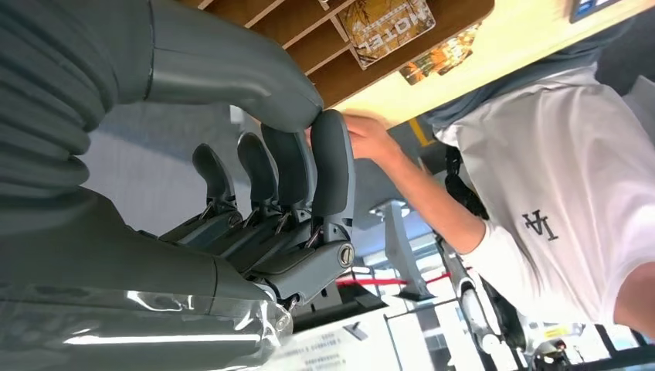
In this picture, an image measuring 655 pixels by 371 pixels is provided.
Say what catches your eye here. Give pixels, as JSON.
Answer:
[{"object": "card", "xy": [387, 23]}, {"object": "box", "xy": [371, 71]}]

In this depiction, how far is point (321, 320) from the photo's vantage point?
1.117 m

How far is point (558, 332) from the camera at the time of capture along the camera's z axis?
1.951m

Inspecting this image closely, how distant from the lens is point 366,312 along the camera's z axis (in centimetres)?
114.9
